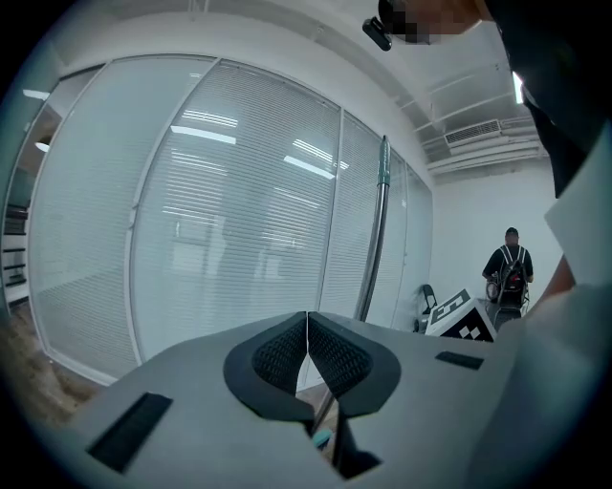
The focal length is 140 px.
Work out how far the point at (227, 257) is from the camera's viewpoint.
Roughly 601 millimeters

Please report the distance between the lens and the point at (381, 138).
Roughly 1137 millimeters

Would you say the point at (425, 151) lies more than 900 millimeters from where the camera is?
Yes

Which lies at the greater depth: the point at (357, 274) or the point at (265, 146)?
The point at (357, 274)

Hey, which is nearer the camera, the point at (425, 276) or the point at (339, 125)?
The point at (339, 125)

